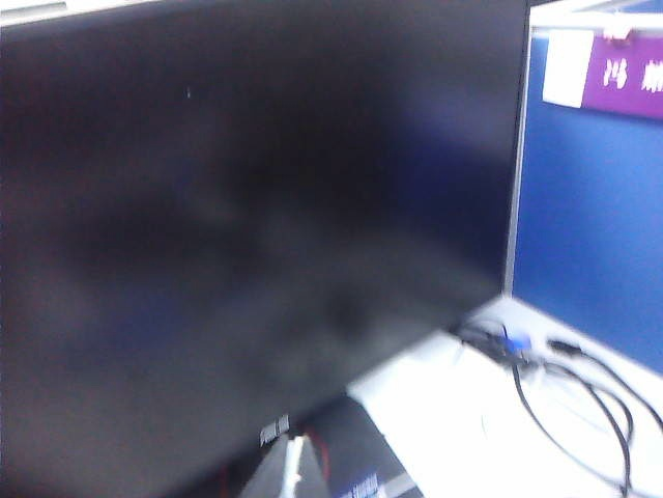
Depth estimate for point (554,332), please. 30.4 in
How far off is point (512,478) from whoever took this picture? 20.1 in
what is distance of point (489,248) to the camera 20.2 in
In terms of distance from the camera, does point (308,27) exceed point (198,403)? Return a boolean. False
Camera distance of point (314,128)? 12.9 in
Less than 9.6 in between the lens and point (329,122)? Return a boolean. False
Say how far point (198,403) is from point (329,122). 9.3 in
